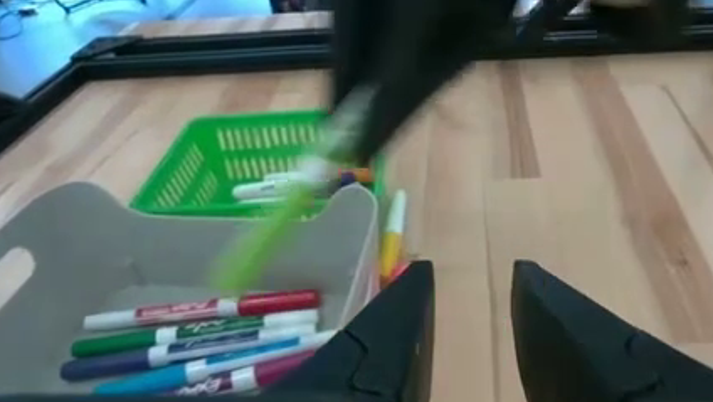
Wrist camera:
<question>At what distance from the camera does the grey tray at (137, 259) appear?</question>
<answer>The grey tray at (137, 259) is at a depth of 355 mm.</answer>
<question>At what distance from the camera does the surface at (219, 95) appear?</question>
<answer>The surface at (219, 95) is at a depth of 596 mm.</answer>
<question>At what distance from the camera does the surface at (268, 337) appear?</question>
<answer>The surface at (268, 337) is at a depth of 308 mm.</answer>
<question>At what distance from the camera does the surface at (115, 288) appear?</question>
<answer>The surface at (115, 288) is at a depth of 356 mm.</answer>
